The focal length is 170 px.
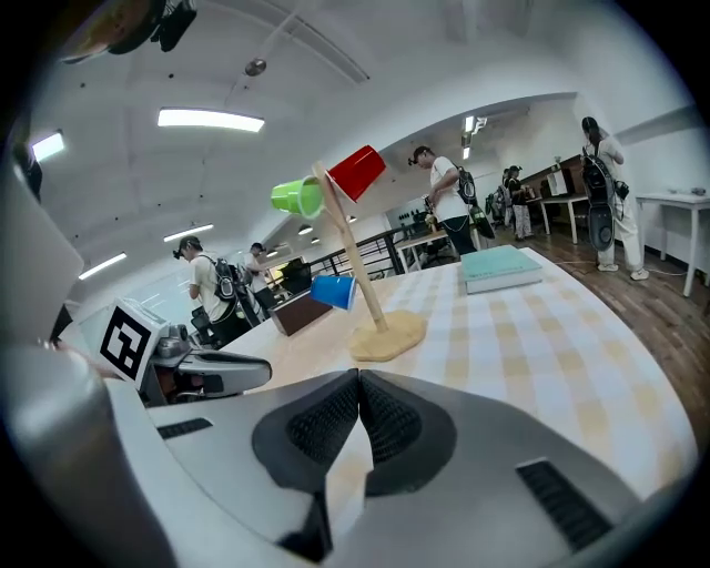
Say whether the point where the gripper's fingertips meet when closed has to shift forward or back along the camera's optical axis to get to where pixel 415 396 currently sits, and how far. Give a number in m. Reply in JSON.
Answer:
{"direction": "back", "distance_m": 0.038}

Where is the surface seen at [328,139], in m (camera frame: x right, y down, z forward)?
(-0.540, -2.726, 2.467)

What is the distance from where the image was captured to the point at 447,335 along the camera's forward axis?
0.816 feet

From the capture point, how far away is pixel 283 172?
317.7 centimetres

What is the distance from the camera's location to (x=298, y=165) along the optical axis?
2.97 m

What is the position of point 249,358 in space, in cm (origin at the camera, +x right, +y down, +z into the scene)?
(-13.0, 8.5, 17.1)

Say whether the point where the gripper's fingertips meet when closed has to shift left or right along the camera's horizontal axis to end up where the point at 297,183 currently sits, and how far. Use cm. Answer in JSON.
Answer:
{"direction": "left", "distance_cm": 9.1}

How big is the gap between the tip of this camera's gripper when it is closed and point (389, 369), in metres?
0.15

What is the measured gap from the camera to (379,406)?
0.08 meters

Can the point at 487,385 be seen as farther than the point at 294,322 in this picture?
No

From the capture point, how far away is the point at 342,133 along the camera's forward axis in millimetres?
2333

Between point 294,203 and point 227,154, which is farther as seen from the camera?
point 227,154

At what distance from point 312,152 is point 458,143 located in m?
3.82

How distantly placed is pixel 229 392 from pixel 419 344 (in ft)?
0.88

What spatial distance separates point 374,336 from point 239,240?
6.19 metres

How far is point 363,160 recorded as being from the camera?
0.694 feet

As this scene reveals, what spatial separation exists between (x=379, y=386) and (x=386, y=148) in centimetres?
315.3

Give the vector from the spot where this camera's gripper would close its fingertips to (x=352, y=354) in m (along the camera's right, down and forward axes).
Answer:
(-0.004, 0.067, 0.181)

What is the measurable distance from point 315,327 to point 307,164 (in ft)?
11.99

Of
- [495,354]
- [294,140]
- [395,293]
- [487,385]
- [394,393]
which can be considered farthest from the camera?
[294,140]

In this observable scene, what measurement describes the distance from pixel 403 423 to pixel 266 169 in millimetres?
4845

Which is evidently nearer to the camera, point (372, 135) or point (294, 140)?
point (372, 135)

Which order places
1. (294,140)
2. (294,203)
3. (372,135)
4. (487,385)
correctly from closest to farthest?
(487,385) → (294,203) → (372,135) → (294,140)

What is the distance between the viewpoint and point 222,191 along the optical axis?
3.22 metres

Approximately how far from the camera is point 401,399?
6.8 centimetres

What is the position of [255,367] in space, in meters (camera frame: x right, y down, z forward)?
(-0.114, 0.089, 0.159)

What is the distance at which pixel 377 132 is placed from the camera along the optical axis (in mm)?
2120
